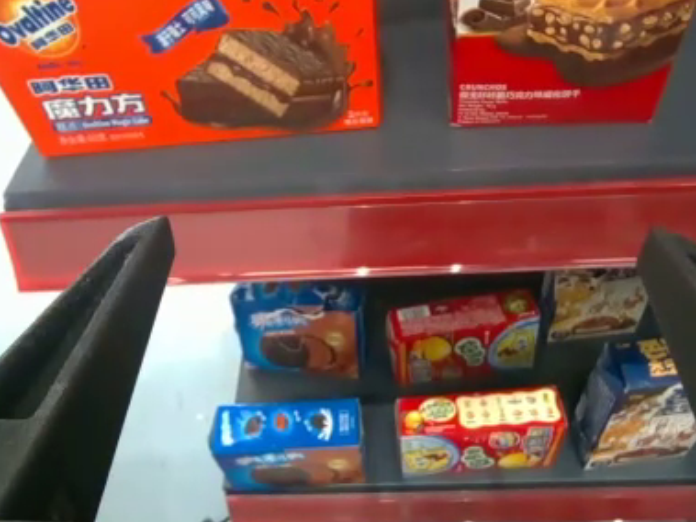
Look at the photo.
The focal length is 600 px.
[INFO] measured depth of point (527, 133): 28 cm
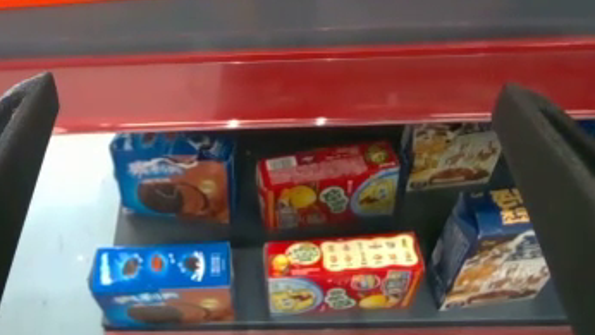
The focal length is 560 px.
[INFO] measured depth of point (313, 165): 59 cm
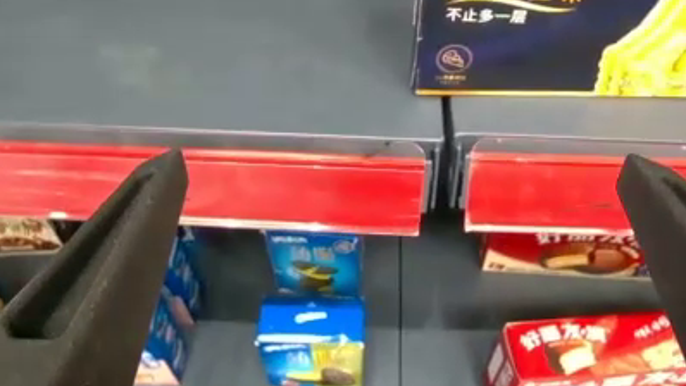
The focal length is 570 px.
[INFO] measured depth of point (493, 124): 27 cm
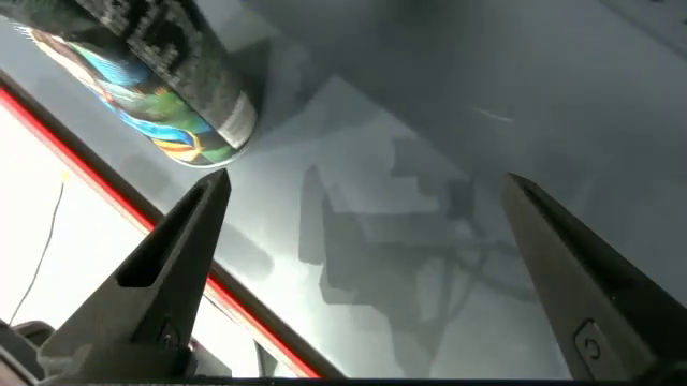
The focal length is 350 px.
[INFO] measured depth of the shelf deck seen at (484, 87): 24 cm
